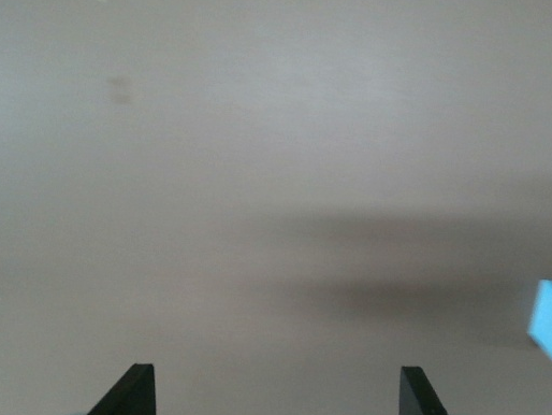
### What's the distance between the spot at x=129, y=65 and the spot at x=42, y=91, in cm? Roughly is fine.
11

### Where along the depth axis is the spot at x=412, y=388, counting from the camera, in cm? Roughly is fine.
13

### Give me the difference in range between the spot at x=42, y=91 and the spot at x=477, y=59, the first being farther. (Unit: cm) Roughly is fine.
9

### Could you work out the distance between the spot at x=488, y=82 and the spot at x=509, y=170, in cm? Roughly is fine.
9

